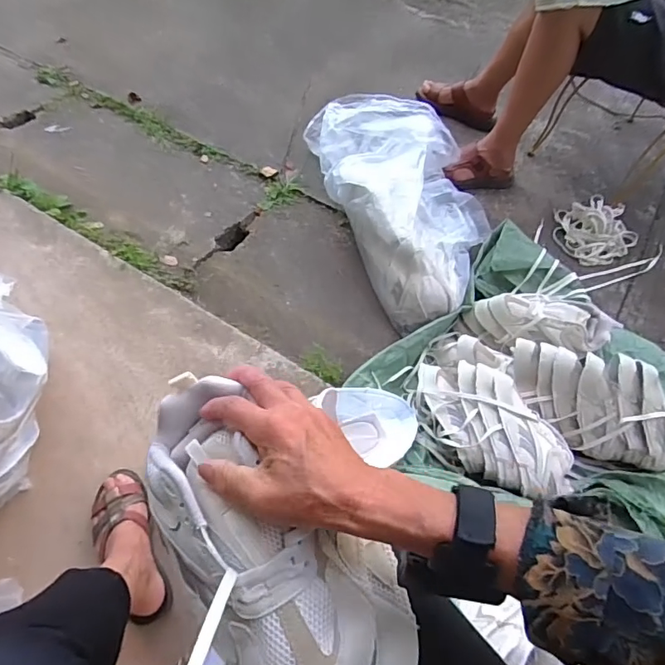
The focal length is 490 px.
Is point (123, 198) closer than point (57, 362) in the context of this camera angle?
No

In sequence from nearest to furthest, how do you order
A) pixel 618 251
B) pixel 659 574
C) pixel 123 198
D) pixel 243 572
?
pixel 659 574 → pixel 243 572 → pixel 618 251 → pixel 123 198

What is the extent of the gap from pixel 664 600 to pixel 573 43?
1.071 metres

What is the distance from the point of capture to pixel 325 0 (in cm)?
162.3

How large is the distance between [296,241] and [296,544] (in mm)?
910

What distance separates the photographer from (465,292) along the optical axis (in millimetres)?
970

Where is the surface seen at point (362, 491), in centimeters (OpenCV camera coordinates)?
(1.8, 9.6, 29.6)

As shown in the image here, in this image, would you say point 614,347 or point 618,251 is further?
point 618,251

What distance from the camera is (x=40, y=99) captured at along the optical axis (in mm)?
1431

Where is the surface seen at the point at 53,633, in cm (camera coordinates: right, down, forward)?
(-20.7, 22.3, 36.2)

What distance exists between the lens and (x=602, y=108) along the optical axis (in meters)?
1.374

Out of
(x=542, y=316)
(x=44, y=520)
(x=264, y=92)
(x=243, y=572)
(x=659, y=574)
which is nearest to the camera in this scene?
(x=659, y=574)

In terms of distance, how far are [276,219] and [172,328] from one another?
1.306ft

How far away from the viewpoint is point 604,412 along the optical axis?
2.493ft

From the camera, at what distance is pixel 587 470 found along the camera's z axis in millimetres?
797

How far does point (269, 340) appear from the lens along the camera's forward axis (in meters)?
0.990

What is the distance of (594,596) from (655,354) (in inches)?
29.63

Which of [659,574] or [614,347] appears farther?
[614,347]

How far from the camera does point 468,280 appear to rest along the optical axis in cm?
97.6

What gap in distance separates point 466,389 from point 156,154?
103.7 centimetres

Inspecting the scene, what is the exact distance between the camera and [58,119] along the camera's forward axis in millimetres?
1389

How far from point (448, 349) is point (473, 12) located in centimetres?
138.2

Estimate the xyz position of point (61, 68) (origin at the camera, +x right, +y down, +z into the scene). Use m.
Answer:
(-0.845, -0.824, 1.524)
